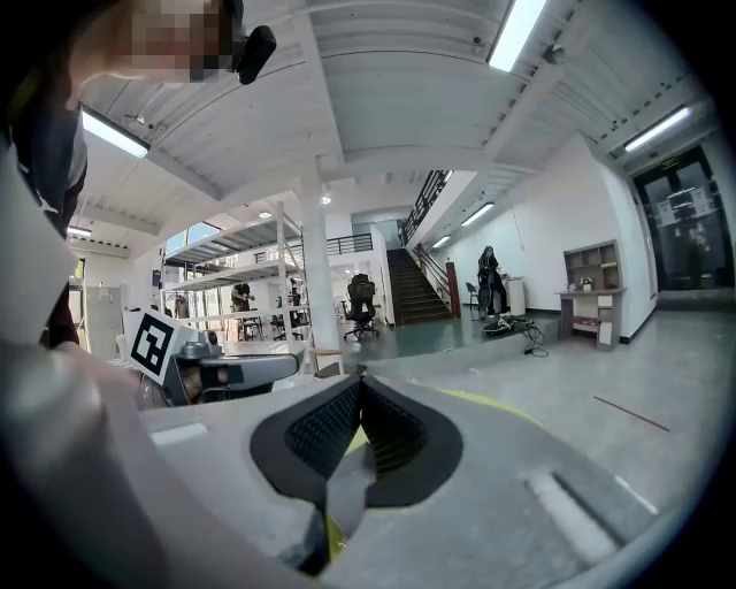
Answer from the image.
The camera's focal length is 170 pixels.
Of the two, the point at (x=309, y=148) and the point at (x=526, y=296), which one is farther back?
the point at (x=526, y=296)
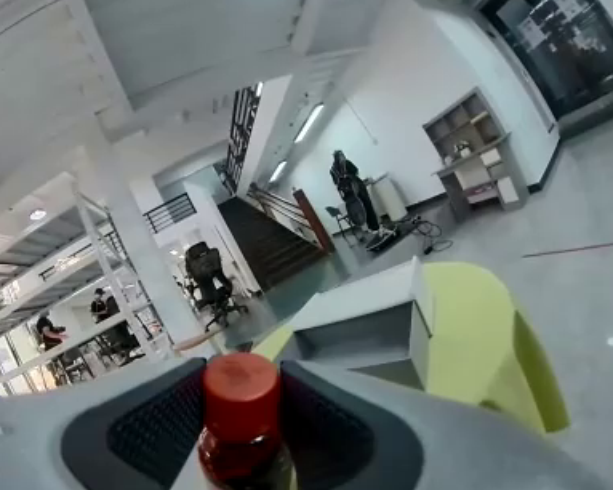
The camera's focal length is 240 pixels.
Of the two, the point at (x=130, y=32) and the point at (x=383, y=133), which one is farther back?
the point at (x=383, y=133)
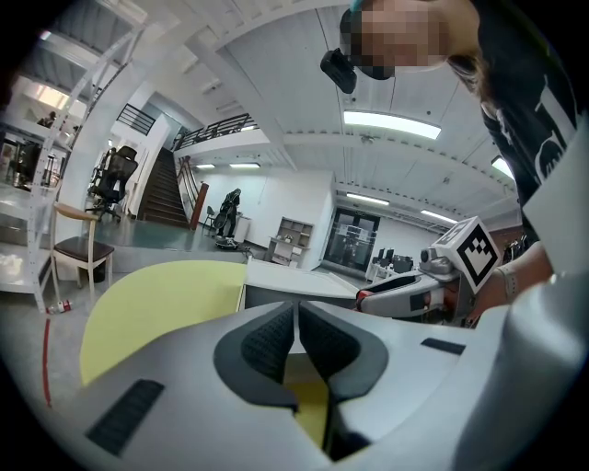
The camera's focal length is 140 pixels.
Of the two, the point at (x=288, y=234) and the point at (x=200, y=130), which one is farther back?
the point at (x=200, y=130)
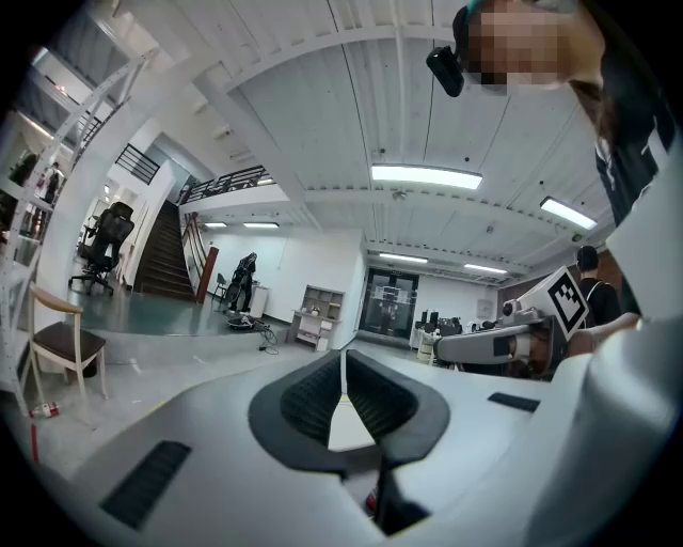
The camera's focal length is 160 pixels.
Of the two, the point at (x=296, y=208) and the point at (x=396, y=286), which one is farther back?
the point at (x=396, y=286)
